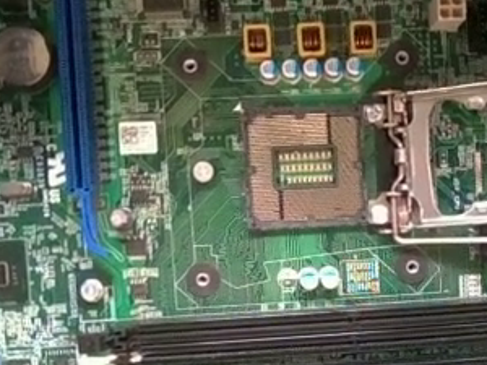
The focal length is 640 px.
Width-wise, the processor socket comes in at 40 mm.
The real-world distance between the processor socket at (304,167) and the motherboard at (189,224) is approximately 46 mm.
